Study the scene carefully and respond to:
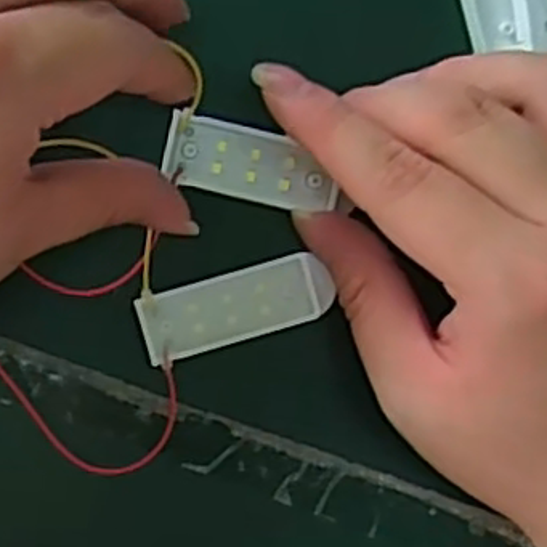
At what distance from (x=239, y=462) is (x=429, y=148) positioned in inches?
4.18

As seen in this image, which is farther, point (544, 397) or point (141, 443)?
point (141, 443)

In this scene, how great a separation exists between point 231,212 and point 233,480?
7.9 cm

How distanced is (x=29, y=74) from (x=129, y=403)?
0.116 m

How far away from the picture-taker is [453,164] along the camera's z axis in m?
0.252

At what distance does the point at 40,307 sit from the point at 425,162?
4.49 inches

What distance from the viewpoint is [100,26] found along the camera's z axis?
224mm

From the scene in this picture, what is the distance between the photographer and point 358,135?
252 millimetres

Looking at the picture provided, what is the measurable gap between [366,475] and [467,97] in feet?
0.373

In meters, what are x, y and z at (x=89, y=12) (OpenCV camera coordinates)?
(-0.042, -0.058, 0.225)

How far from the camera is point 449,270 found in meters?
0.244

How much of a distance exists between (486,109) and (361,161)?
0.107ft

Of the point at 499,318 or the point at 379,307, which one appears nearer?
the point at 499,318

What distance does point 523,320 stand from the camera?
23.9 centimetres

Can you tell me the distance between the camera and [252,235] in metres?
0.290

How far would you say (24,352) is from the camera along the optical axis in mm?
282

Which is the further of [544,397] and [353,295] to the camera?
[353,295]

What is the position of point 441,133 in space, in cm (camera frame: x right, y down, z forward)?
(4.1, -3.4, 25.2)

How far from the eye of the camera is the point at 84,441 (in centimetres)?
28.6

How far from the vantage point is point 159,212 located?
26.9cm

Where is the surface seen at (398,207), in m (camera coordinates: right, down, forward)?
(0.030, -0.015, 0.246)
